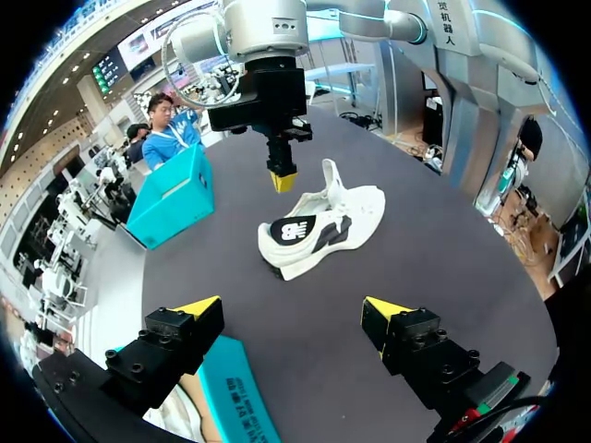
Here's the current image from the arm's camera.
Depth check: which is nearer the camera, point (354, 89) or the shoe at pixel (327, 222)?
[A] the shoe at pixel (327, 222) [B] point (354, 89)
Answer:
[A] the shoe at pixel (327, 222)
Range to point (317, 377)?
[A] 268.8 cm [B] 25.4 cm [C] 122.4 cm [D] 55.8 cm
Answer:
[B] 25.4 cm
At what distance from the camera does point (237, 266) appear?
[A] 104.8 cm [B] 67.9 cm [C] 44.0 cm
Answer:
[C] 44.0 cm
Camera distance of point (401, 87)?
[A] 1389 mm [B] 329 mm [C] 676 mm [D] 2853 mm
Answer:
[A] 1389 mm
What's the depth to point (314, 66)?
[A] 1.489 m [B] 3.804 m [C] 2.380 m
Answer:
[B] 3.804 m
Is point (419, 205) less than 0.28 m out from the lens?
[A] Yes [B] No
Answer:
[B] No
